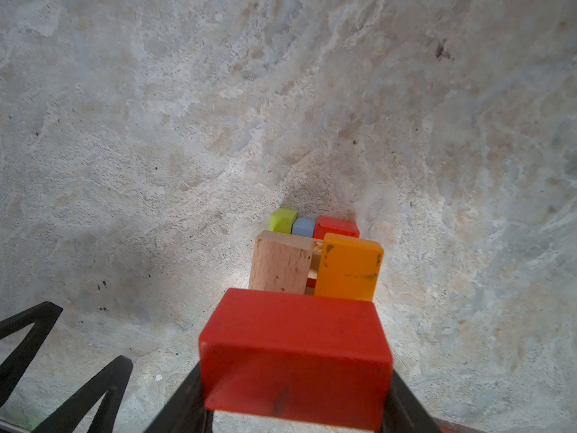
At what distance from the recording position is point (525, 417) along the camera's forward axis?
18.6cm

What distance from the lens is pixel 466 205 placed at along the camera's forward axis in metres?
0.170

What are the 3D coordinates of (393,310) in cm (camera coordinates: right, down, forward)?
(8.5, 7.2, 19.0)

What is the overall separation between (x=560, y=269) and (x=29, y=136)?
0.428 meters

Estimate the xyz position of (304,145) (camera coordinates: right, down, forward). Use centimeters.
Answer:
(1.1, -4.8, 18.2)

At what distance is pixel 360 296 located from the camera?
4.59 inches

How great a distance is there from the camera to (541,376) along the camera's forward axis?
0.588 feet

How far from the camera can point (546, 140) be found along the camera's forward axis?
15.6 centimetres

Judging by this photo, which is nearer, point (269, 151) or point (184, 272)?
point (269, 151)

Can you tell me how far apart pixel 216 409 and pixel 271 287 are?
54 mm

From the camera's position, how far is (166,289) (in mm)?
222

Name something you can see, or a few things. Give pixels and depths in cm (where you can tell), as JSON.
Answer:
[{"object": "red rectangular wooden block", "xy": [294, 348], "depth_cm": 7.2}, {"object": "plain tan plank", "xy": [280, 264], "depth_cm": 12.0}, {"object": "red plank", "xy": [336, 226]}, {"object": "orange plank", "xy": [348, 266], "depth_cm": 11.5}, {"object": "light blue plank", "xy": [303, 226], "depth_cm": 16.3}]

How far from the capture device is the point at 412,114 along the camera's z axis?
16.7 centimetres

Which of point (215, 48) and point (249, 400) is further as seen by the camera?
point (215, 48)

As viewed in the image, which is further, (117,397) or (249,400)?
(117,397)

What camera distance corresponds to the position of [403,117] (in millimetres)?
168

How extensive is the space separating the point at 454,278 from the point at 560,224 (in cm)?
7.3

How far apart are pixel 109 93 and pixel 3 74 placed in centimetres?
9.5
